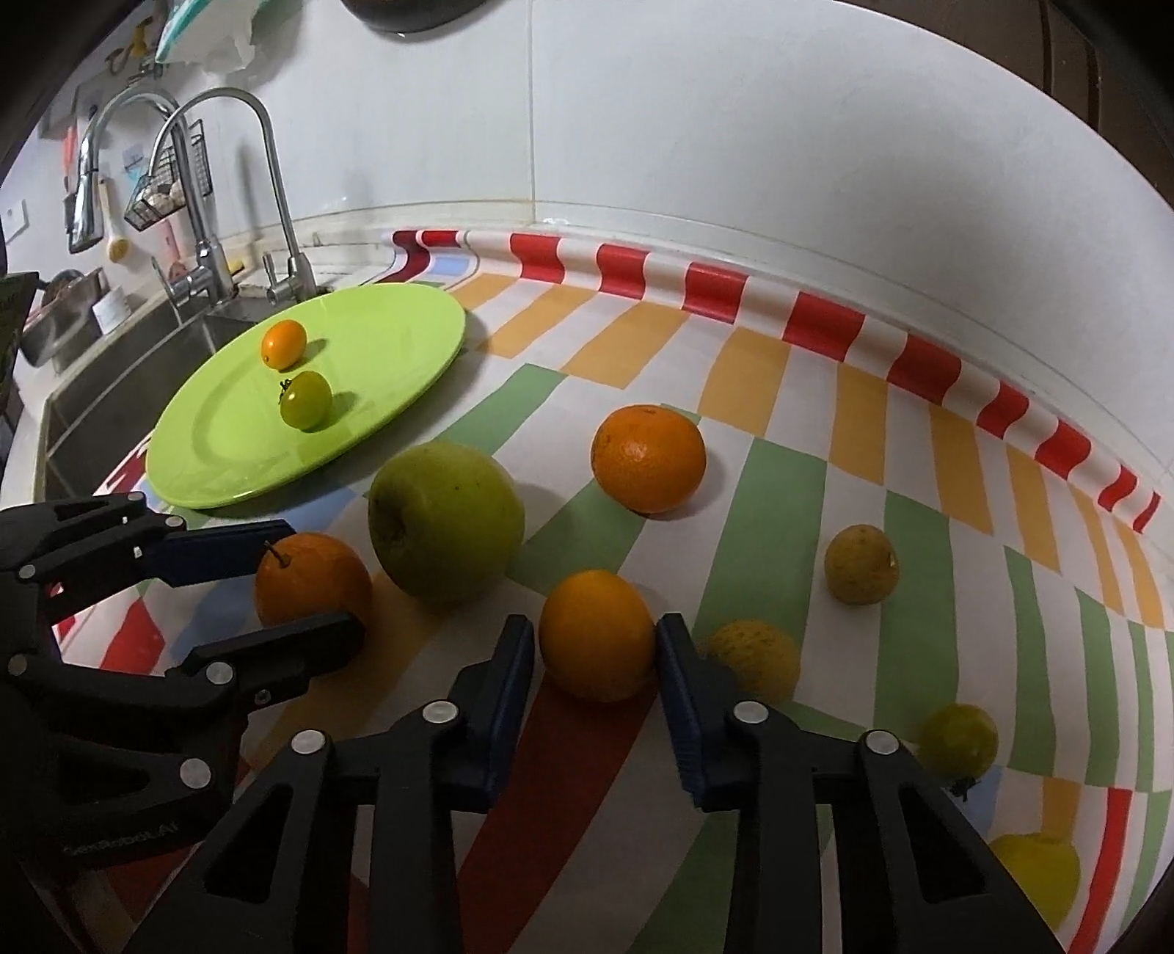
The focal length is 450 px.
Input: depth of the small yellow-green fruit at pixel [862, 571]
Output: about 0.131 meters
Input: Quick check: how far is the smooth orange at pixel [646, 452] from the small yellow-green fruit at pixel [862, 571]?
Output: about 0.084 meters
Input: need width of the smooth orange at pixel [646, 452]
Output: about 0.040 meters
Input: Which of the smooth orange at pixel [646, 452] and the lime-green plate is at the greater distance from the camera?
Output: the lime-green plate
